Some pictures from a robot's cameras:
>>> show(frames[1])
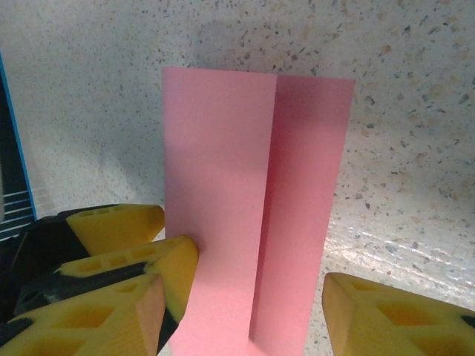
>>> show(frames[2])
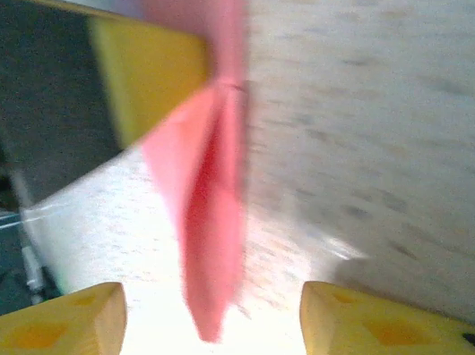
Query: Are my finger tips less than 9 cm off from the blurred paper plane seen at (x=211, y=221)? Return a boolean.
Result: true
